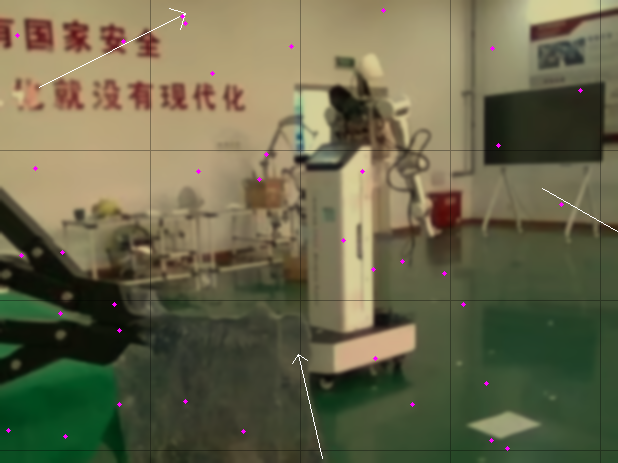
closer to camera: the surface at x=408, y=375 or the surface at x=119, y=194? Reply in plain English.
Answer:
Checking the surface at x=408, y=375 against the surface at x=119, y=194, the one with less depth is the surface at x=408, y=375.
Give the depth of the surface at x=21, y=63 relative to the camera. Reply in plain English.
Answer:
Seen from the camera, the surface at x=21, y=63 lies at a depth of 5.4 m.
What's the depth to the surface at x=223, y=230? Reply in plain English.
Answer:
Seen from the camera, the surface at x=223, y=230 lies at a depth of 6.0 m.
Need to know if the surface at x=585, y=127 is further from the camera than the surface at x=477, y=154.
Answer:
Nope
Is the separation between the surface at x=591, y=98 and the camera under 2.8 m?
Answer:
Nope
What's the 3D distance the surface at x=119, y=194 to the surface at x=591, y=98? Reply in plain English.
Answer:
Taking depth into account, the surface at x=119, y=194 and the surface at x=591, y=98 are 4.5 m apart.
